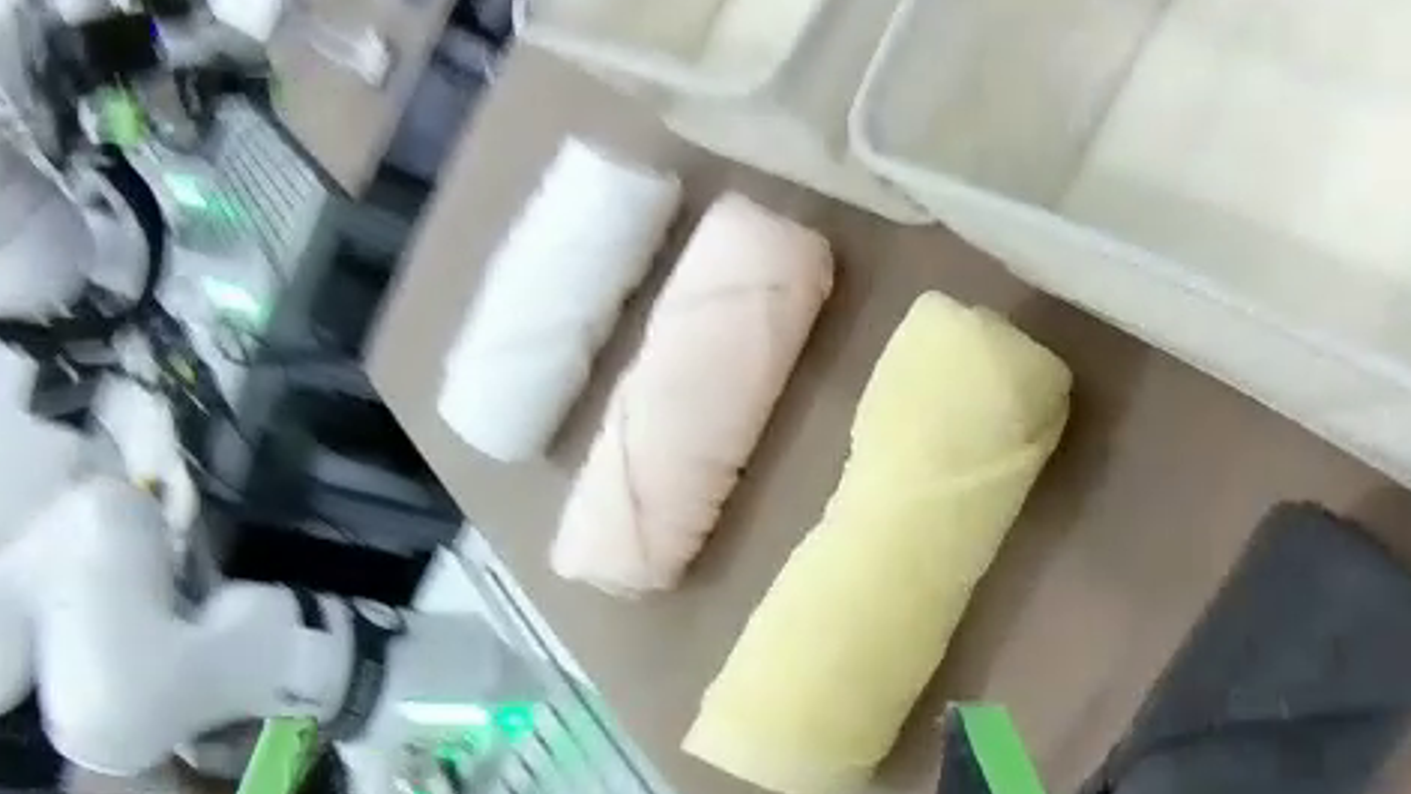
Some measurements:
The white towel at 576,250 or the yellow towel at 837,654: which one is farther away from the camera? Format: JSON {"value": "white towel"}
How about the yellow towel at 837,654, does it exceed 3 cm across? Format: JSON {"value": true}
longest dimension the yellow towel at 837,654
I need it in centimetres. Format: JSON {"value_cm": 20.9}
